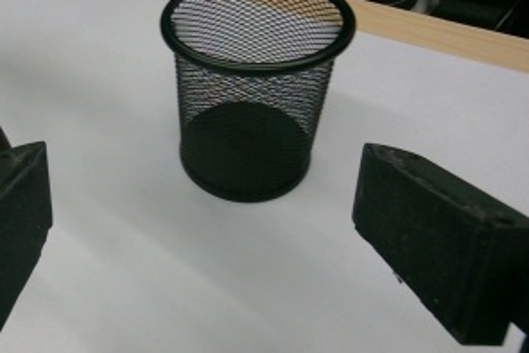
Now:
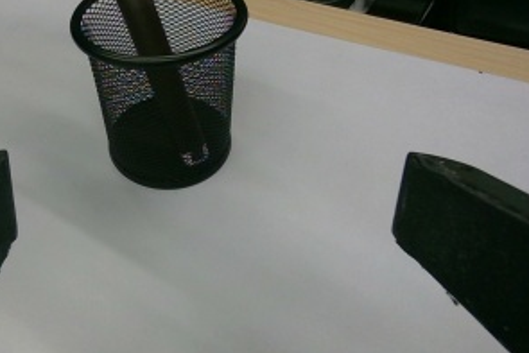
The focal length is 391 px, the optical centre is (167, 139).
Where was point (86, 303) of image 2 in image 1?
[157, 317]
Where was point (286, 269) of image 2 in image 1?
[372, 300]
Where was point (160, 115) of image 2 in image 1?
[246, 126]
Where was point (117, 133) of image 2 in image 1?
[190, 137]
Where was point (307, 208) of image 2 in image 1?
hidden
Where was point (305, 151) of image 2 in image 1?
hidden
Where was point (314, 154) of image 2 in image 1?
hidden
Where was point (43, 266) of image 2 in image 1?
[112, 272]
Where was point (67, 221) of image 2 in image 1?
[135, 227]
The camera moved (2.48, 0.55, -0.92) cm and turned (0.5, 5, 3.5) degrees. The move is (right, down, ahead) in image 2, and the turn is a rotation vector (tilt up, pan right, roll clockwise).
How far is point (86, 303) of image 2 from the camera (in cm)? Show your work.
Match in image 1: (157, 317)
Lens distortion: small
Without the rotation = (157, 317) rotated by (-0.5, -5, -3.5) degrees = (134, 323)
Disparity in x = 134 - 86 = 48 px
Pixels from centre = 134 - 167 = -33 px
Depth = (focal length * move right - pixels from centre * move ahead) / disparity = (391 * 2.48 - (-33) * (-0.92)) / 48 = (969.68 - 30.36) / 48 = 939.32 / 48 = 19.6 cm
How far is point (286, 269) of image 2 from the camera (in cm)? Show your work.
Match in image 1: (372, 300)
Lens distortion: small
Without the rotation = (372, 300) rotated by (-0.5, -5, -3.5) degrees = (340, 286)
Disparity in x = 340 - 286 = 54 px
Pixels from centre = 340 - 167 = 173 px
Depth = (focal length * move right - pixels from centre * move ahead) / disparity = (391 * 2.48 - 173 * (-0.92)) / 54 = (969.68 - (-159.16)) / 54 = 1128.84 / 54 = 20.9 cm
